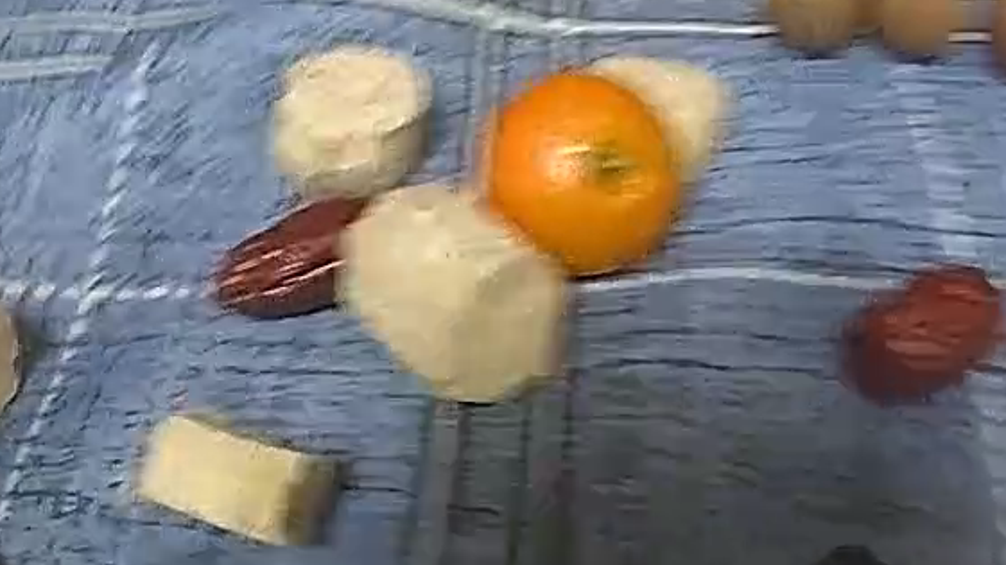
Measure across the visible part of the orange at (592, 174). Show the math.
Actual size ≈ 3.3 cm
Endpoints: (503, 107), (666, 230)
Size in the image = √((666 - 503)² + (230 - 107)²) = 204 px
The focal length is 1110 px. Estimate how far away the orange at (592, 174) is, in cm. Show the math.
Distance = focal length · actual size / size in the image = 1110 · 3.3 / 204 = 18.0 cm
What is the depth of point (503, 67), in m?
0.22
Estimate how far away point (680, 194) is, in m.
0.18
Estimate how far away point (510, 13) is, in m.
0.23
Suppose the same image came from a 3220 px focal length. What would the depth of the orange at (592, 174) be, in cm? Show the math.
Distance = focal length · actual size / size in the image = 3220 · 3.3 / 204 = 52.1 cm
